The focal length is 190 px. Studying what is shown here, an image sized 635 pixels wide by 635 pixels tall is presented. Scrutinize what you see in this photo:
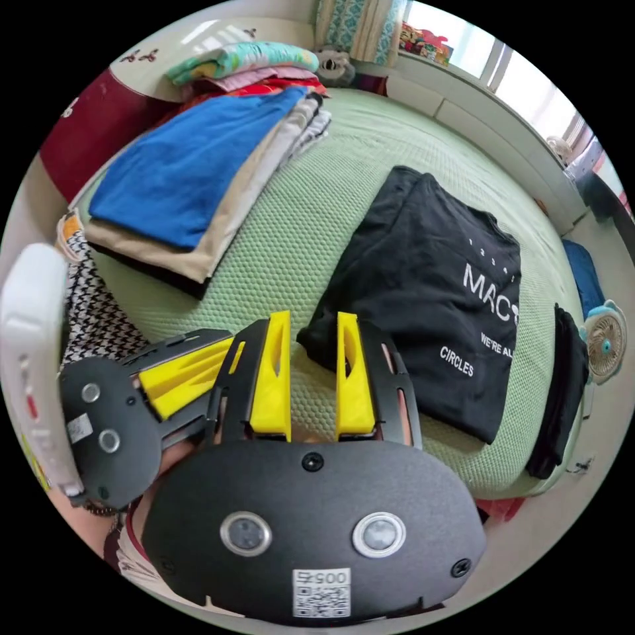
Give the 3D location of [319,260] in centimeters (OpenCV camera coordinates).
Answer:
(-0.1, -6.4, 18.9)

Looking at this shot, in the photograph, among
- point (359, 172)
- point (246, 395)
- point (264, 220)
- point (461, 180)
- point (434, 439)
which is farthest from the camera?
point (461, 180)

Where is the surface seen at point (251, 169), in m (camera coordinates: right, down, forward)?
(-0.075, -0.165, 0.153)

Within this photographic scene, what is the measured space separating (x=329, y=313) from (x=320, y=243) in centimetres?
8.1

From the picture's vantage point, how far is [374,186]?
0.22 metres

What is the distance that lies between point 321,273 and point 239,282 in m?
0.09

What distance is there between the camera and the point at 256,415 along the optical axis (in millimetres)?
62

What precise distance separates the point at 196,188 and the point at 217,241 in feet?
0.22

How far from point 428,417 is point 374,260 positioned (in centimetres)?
17.7

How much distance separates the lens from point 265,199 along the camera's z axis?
20.4 centimetres

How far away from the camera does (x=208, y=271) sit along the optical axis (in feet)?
0.52

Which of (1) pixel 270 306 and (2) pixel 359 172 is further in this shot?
(2) pixel 359 172

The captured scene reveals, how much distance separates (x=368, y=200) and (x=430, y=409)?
0.26 meters

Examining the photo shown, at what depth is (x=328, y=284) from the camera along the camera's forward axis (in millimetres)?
183

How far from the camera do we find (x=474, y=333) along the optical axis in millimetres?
185

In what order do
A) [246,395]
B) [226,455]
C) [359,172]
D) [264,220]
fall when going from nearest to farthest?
1. [226,455]
2. [246,395]
3. [264,220]
4. [359,172]

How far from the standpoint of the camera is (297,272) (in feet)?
0.61

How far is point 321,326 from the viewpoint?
169 mm

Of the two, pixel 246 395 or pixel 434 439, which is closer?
pixel 246 395

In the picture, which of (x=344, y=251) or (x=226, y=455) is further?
(x=344, y=251)

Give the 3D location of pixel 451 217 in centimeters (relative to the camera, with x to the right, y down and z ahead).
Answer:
(19.7, -15.4, 21.0)

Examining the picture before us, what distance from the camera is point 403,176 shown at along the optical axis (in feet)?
0.72

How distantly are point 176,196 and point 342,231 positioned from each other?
191 mm
